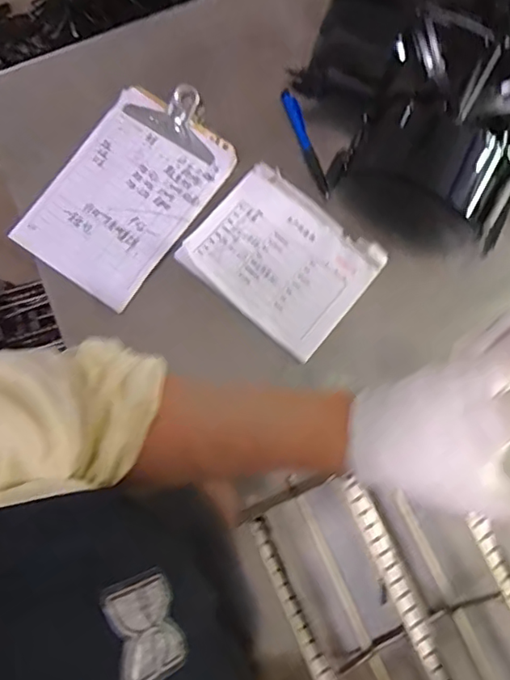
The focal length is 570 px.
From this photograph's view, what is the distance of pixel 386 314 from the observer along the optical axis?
1.932 ft

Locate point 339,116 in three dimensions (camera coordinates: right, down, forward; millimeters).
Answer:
(97, -255, 656)

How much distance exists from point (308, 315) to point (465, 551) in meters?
0.29

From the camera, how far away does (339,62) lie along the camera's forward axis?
62.3 cm

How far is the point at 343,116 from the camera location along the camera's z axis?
25.81 inches

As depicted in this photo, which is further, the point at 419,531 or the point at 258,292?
the point at 258,292

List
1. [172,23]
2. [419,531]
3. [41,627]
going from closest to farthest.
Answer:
1. [41,627]
2. [419,531]
3. [172,23]

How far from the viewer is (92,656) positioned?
260 millimetres

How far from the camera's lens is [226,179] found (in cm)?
61.3

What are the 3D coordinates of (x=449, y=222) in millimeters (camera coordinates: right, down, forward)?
(202, -122, 596)

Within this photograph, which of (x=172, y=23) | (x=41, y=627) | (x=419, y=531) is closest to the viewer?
(x=41, y=627)

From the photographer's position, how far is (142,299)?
1.942 ft

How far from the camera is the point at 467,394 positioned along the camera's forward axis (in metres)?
0.32

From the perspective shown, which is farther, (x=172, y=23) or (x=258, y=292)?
(x=172, y=23)

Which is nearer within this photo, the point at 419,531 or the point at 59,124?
the point at 419,531

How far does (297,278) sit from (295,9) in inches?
14.71

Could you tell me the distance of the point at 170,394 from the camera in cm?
40.1

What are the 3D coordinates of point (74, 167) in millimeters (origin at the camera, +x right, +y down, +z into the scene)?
(-193, -184, 611)

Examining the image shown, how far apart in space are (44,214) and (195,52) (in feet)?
1.04

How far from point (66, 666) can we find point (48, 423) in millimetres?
125

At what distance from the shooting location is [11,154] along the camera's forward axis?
73.2 cm

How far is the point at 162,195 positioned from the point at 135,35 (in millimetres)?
227
